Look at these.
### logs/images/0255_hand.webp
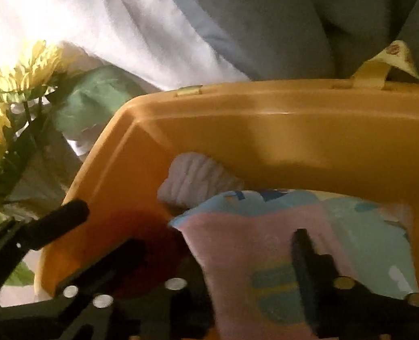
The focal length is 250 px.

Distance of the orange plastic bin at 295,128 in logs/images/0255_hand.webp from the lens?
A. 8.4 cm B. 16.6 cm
B
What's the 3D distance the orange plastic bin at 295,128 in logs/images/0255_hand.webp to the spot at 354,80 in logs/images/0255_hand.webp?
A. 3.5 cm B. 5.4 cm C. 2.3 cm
B
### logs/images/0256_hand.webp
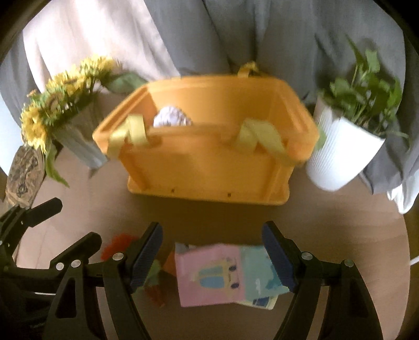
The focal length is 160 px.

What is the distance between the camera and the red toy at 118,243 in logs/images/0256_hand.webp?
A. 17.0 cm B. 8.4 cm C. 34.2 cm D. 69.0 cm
A
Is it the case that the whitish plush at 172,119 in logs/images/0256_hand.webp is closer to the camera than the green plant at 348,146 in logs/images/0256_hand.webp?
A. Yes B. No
B
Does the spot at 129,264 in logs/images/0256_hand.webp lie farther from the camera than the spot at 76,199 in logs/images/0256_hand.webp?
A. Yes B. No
B
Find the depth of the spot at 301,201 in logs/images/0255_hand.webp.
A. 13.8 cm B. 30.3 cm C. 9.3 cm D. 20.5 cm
A
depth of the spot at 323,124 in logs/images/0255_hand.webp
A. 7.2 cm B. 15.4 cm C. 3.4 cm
B
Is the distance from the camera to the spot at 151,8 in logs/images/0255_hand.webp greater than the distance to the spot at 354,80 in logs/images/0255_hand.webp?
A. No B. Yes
B
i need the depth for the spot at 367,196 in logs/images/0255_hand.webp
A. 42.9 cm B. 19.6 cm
B
